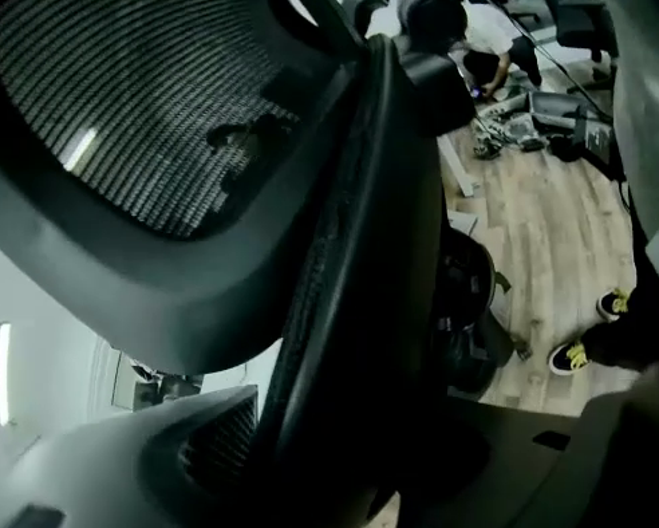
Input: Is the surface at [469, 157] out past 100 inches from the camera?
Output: No.
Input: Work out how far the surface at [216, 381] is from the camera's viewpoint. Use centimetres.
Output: 85.7
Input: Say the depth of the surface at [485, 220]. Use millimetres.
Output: 973
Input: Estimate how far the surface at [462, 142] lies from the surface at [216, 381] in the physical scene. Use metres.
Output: 2.202
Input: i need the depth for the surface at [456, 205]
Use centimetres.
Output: 113.3
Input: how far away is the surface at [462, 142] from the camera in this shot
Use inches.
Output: 49.4
